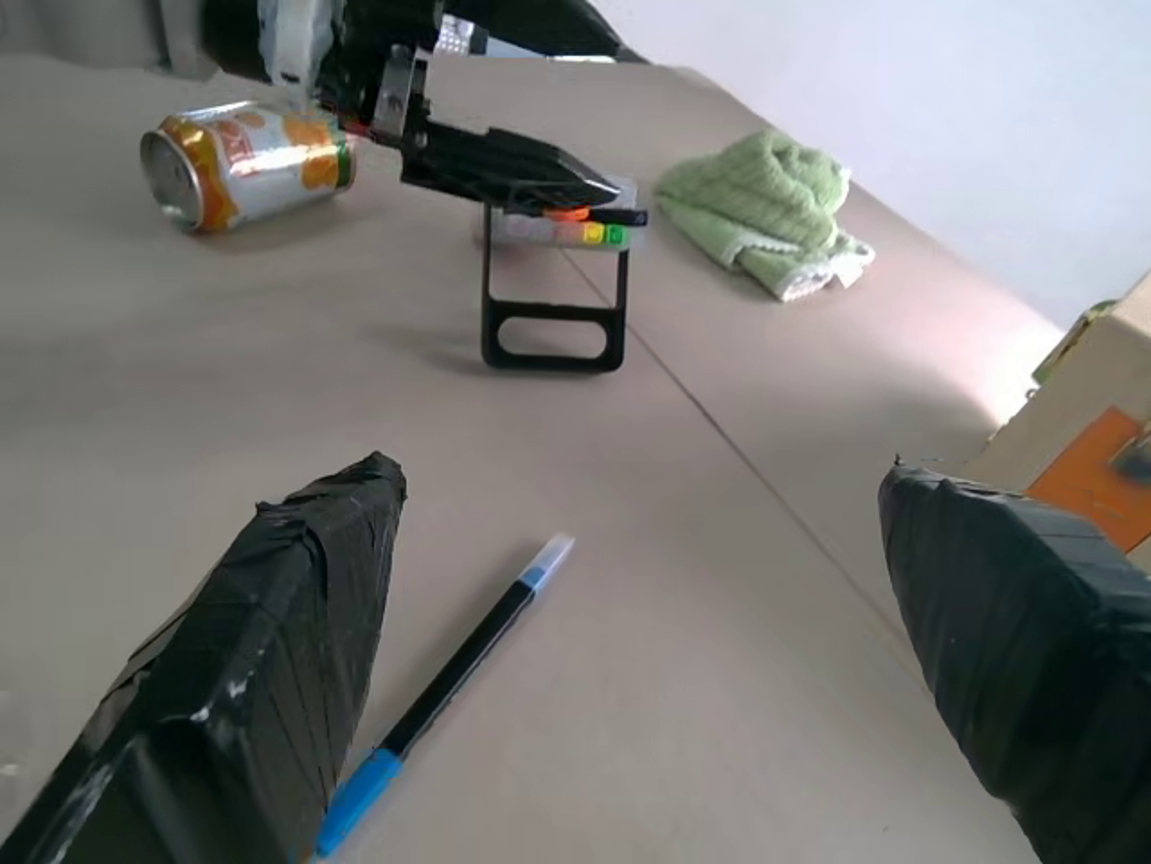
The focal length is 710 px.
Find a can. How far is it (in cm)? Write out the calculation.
Location: (249, 157)
Edge pixels: (234, 103), (262, 218)
Span in pixels = √((262 − 234)² + (218 − 103)²) = 118 px
Real span ≈ 6.3 cm
Depth = focal length × real span / span in pixels = 710 × 6.3 / 118 = 37.9 cm
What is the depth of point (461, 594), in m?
0.27
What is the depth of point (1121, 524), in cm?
30.4
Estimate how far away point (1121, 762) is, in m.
0.06
